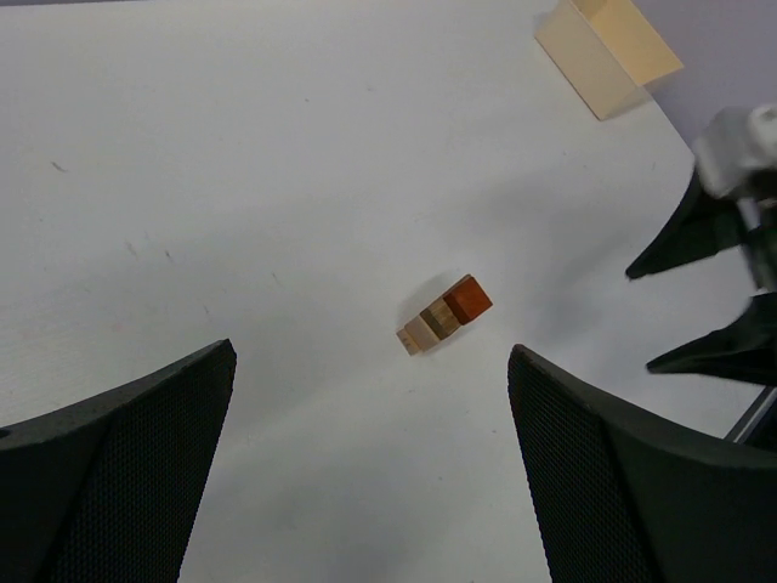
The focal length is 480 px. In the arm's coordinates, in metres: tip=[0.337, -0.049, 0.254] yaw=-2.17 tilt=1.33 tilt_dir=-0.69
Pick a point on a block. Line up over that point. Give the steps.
Block: at (465, 298)
Where the gripper would land: (260, 443)
Error right in the picture ≈ 0.142 m
Error up in the picture ≈ 0.115 m
Picture right, in the arm's axes = (cos(yaw), sin(yaw)) = (cos(-2.17), sin(-2.17)) = (-0.564, -0.826)
Picture up, in the arm's axes = (-sin(yaw), cos(yaw)) = (0.826, -0.564)
Move = error right × picture right + error up × picture up = 0.142 × (-0.564, -0.826) + 0.115 × (0.826, -0.564) = (0.015, -0.182) m
Target = tip + move = (0.337, -0.049) + (0.015, -0.182) = (0.352, -0.231) m
Length of the move = √(0.015² + (-0.182)²) = 0.183 m
Lined up before moving (within 0.02 m)? 0.183 ≥ 0.02, so no
